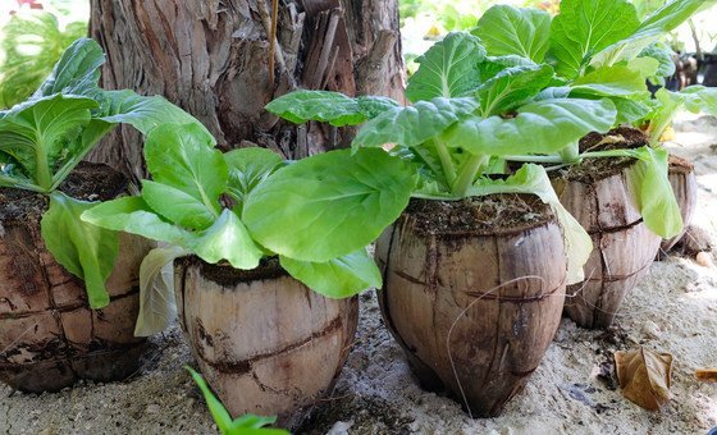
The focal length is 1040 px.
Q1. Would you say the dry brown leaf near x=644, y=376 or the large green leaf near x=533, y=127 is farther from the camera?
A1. the dry brown leaf

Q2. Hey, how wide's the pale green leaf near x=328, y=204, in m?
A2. 0.094 m

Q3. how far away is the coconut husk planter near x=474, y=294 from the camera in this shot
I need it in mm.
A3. 958 mm

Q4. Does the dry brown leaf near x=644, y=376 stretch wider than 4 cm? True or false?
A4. true

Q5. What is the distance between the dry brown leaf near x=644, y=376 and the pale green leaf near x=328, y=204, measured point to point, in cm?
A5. 40.7 cm

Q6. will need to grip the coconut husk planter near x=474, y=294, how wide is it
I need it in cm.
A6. 17.4 cm

